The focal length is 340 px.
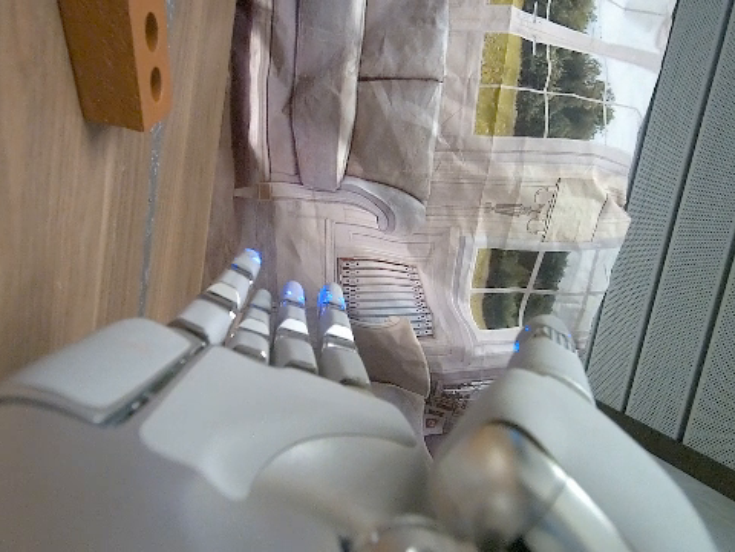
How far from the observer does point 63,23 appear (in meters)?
0.178

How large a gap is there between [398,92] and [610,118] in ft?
1.294

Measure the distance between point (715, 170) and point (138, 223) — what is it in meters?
1.726

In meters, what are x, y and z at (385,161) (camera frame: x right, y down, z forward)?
(0.029, -0.196, 0.649)

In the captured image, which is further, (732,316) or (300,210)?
(732,316)

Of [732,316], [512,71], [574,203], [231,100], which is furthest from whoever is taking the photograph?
[732,316]

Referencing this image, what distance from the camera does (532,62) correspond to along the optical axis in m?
0.629

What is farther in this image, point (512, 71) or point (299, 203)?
point (512, 71)

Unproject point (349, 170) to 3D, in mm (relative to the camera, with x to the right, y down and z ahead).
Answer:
(-37, -182, 648)

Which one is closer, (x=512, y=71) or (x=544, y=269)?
(x=512, y=71)

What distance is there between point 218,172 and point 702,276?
61.01 inches

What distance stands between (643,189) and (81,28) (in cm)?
177.8

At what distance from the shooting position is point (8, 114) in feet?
0.498

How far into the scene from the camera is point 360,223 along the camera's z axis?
0.623 meters

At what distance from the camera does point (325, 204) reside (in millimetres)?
592

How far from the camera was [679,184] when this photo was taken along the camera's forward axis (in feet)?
4.488

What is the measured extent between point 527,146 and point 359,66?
12.74 inches

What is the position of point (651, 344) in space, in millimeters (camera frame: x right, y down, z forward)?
(1033, 235, 1353)

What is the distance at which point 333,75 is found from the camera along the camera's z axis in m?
0.610

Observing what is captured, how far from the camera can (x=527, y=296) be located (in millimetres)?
747

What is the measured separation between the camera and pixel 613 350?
4.806 feet

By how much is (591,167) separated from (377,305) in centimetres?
44.9

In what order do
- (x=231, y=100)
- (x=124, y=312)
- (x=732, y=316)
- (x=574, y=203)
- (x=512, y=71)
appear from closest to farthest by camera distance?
(x=124, y=312)
(x=231, y=100)
(x=512, y=71)
(x=574, y=203)
(x=732, y=316)
